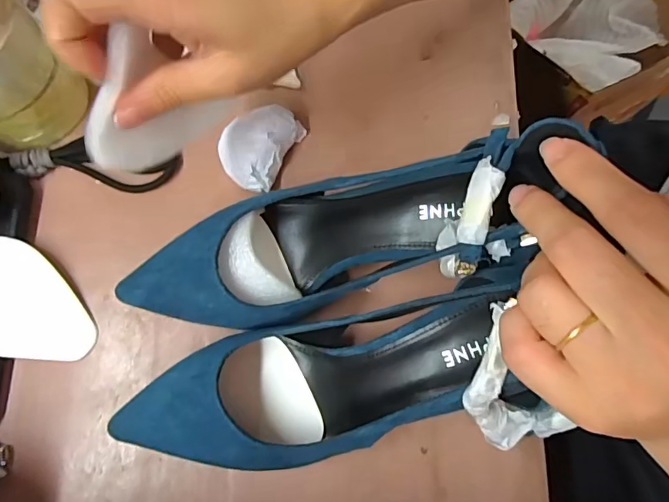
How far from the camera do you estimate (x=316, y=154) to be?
13.16 inches

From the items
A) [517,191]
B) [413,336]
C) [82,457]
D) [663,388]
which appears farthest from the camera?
[82,457]

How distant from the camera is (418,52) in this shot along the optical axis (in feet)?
1.163

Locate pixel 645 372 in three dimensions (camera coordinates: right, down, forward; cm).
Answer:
(9.4, 3.7, 15.3)

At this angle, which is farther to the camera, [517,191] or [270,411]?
[270,411]

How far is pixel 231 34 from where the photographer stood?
19.2 cm

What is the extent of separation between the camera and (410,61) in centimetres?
35.2

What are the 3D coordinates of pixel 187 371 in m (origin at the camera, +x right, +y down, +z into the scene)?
(-0.079, 0.064, 0.262)

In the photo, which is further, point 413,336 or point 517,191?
point 413,336

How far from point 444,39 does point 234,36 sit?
0.216 metres

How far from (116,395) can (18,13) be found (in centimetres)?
22.9

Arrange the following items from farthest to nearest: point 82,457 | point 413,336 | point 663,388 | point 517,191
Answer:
1. point 82,457
2. point 413,336
3. point 517,191
4. point 663,388

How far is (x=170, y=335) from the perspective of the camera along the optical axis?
12.08 inches

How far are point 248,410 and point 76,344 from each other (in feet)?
0.385

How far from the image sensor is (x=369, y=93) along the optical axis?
0.344 metres

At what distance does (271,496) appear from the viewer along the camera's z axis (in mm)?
291

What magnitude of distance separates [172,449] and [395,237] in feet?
0.549

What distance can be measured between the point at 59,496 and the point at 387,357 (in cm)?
20.9

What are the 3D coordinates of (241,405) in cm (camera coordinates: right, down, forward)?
(-5.4, 9.0, 28.6)

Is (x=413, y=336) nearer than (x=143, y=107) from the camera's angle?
No

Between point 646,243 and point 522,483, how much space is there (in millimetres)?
187

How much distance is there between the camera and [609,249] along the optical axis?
0.156 m

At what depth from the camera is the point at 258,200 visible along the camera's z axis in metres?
0.286
